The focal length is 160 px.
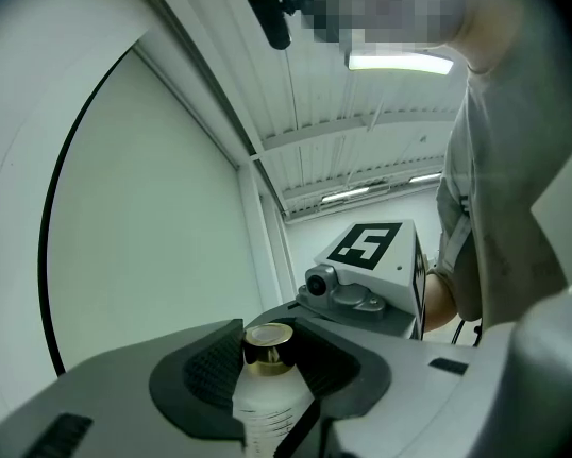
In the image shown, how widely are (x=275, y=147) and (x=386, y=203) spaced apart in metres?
4.670

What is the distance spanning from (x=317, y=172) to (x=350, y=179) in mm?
885

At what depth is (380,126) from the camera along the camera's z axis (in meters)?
1.805

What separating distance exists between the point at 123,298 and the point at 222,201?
970mm

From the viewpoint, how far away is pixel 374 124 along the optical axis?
1732 millimetres

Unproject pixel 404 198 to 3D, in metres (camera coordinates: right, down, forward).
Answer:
(4.106, -1.131, 4.987)

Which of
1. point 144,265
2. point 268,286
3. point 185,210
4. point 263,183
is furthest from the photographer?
point 263,183

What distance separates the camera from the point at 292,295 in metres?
2.414

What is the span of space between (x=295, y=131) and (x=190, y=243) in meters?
1.779

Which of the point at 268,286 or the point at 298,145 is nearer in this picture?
the point at 268,286

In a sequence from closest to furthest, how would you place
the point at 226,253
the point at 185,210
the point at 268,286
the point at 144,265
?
the point at 144,265 < the point at 185,210 < the point at 226,253 < the point at 268,286

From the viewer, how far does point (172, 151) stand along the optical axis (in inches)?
26.09

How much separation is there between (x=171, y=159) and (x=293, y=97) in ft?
4.427

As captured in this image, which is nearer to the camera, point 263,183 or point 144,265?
point 144,265

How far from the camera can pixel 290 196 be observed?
338.0 centimetres

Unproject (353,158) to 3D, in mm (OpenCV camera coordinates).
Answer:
(1228, -1279, 2754)

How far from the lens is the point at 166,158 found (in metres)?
0.607

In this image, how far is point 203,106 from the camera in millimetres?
919

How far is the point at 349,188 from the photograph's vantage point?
368.8cm

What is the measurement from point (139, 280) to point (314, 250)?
14.807 ft

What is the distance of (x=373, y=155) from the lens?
2.773m

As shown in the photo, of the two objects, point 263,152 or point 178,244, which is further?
point 263,152

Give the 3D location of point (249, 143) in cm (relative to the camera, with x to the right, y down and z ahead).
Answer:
(-41.3, -101.3, 176.9)
